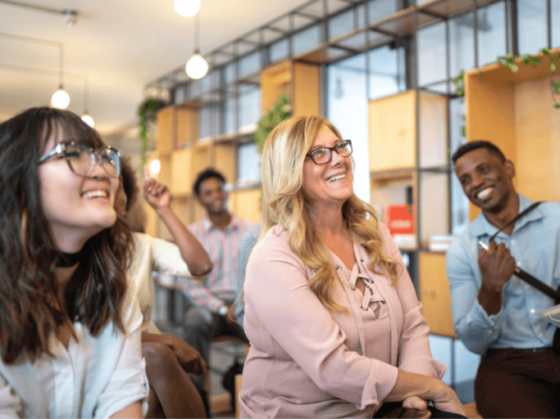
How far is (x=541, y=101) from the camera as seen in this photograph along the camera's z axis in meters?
3.09

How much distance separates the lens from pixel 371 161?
3782mm

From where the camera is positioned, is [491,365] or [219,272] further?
[219,272]

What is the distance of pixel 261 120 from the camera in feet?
13.8

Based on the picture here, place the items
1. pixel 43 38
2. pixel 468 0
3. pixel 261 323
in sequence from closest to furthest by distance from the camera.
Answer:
1. pixel 261 323
2. pixel 468 0
3. pixel 43 38

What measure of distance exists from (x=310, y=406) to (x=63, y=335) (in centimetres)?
73

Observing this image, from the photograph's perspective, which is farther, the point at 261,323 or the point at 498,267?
the point at 498,267

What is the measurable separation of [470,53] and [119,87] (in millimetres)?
5434

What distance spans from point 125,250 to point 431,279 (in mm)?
2449

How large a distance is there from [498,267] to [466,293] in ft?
0.89

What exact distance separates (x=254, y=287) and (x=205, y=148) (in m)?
5.09

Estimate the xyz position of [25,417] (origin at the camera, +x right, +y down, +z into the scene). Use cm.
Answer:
(-57, 47, 112)

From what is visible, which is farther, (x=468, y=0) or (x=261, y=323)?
(x=468, y=0)

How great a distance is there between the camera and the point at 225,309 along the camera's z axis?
3.61m

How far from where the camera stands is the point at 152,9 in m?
4.79

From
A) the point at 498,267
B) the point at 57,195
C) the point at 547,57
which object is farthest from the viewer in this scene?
the point at 547,57

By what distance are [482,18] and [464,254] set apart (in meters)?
2.06

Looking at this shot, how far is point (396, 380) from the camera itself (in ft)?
4.61

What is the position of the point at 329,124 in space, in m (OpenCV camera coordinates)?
(0.18, -0.31, 1.78)

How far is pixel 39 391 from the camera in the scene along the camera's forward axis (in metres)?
1.13

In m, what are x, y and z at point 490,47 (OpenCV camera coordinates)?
(1.51, -1.16, 3.49)

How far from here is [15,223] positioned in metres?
1.07

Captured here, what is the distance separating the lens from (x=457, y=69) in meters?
3.75
